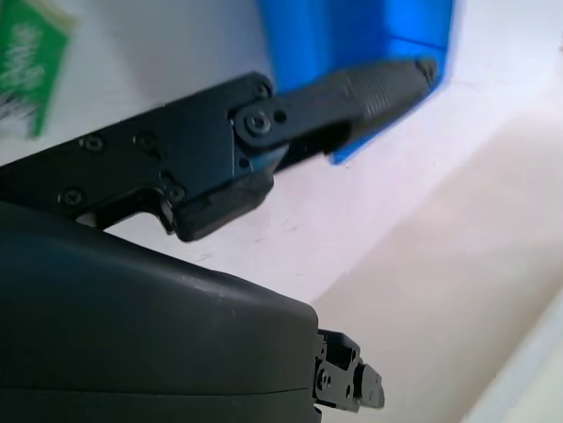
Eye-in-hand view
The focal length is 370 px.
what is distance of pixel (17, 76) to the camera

18.6cm

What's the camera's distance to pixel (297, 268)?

49.9cm

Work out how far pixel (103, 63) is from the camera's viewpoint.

22.9cm

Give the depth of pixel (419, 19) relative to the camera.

32.9cm

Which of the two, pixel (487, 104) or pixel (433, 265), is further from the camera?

pixel (433, 265)

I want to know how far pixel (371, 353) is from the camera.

74.7cm

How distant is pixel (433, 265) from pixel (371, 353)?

23.8cm

